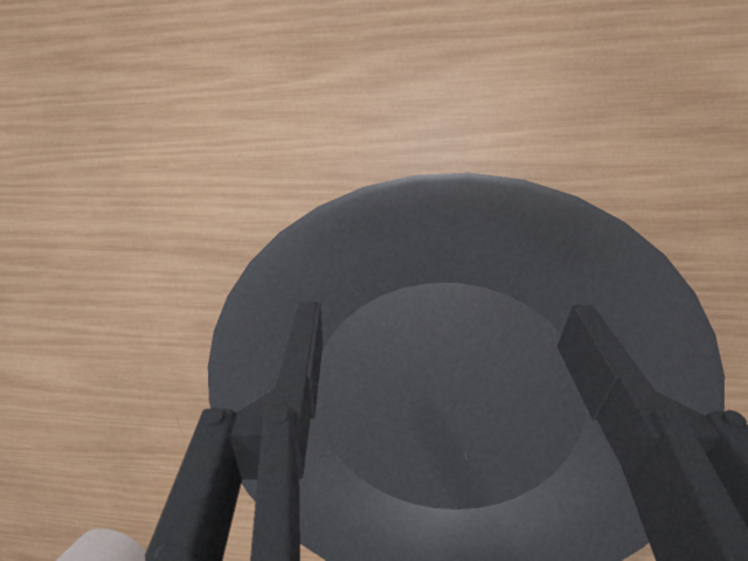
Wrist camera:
**Question:** Compute the distance along the gripper's forward axis from the finger tips to the plate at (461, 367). (Unit: cm) Round it.
**Answer:** 3

**Question:** Please check if the fingers are aligned to point (469, 56) within 4 cm.
**Answer:** nope

**Question:** What is the Euclidean distance from the gripper fingertips to point (296, 125) (cm)? Round it.
**Answer:** 10

**Question:** Would the tool's pointing direction hit within 4 cm of the plate?
**Answer:** nope

**Question:** Is point (140, 75) to your left, gripper-wise?
**Answer:** yep

**Question:** After a 4 cm push forward along its pointing axis, is the end effector still shy of point (469, 56)?
**Answer:** yep

**Question:** What is the projected distance from the fingertips to point (140, 75) along the approach direction (cm)? Round it.
**Answer:** 8

